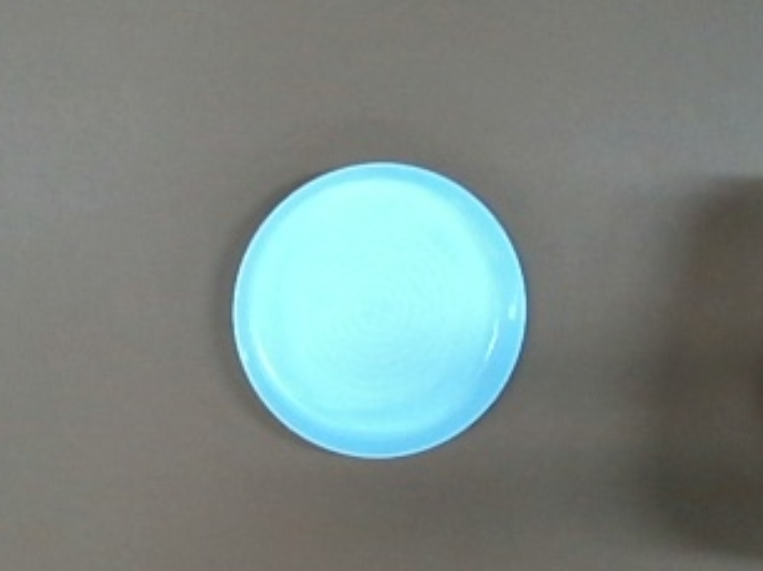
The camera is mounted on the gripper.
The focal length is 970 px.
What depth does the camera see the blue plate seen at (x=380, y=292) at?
About 24.5 inches.
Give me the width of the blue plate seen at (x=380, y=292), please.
About 7.3 inches.
